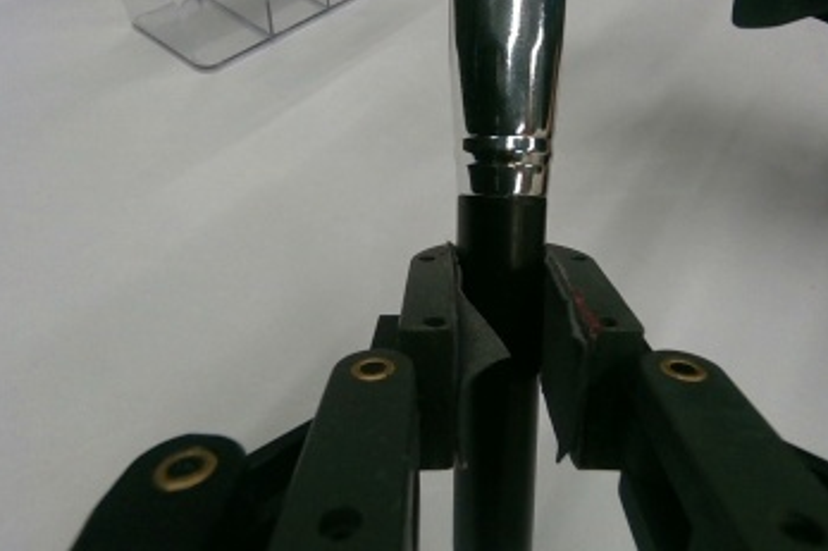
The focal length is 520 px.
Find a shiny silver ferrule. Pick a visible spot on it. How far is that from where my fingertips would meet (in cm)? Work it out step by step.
Where the fingertips would meet: at (490, 299), depth ≈ 11.4 cm
Shiny silver ferrule: at (507, 15), depth ≈ 7.9 cm
Ahead = object depth - fingertip depth = 7.9 - 11.4 = -3.5 cm
Right of the fingertips ≈ 0.0 cm
Down from the fingertips ≈ -4.6 cm
Total distance = √(ahead² + right² + down²) = √((-3.5)² + 0.0² + (-4.6)²) = 5.8 cm
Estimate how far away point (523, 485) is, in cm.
9.5
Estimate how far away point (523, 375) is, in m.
0.089
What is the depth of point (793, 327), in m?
0.215
